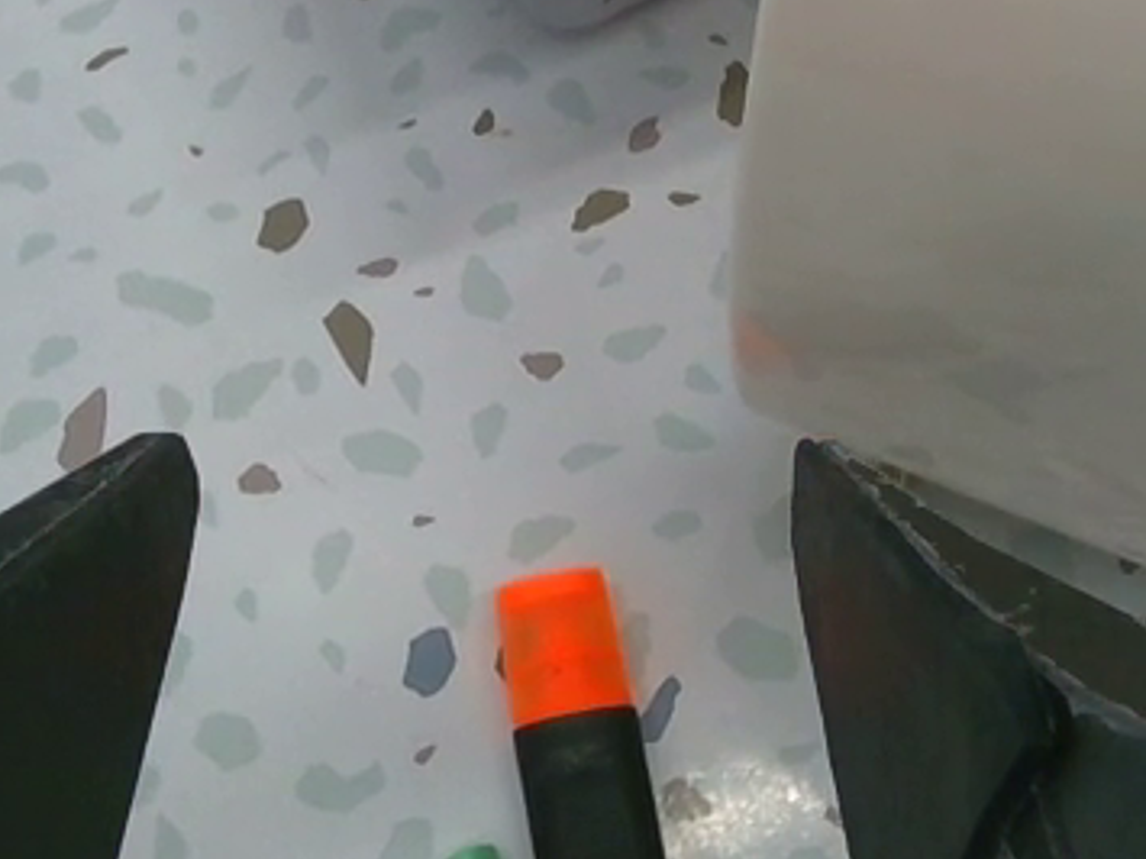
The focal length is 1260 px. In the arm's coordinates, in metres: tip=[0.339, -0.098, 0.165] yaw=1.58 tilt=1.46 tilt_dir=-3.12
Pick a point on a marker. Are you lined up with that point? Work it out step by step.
Marker: at (598, 857)
Spot straight below the gripper: (577, 762)
Gap right in the image ≈ 0.004 m
Gap up in the image ≈ -0.018 m
Image right, in the arm's axes = (cos(yaw), sin(yaw)) = (cos(1.58), sin(1.58)) = (-0.009, 1.000)
Image up, in the arm's axes = (-sin(yaw), cos(yaw)) = (-1.000, -0.009)
Move = gap right × image right + gap up × image up = 0.004 × (-0.009, 1.000) + (-0.018) × (-1.000, -0.009) = (0.018, 0.004) m
Target = tip + move = (0.339, -0.098) + (0.018, 0.004) = (0.357, -0.094) m
Distance to move = √(0.018² + 0.004²) = 0.018 m
Lined up (within 0.02 m)? 0.018 < 0.02, so yes
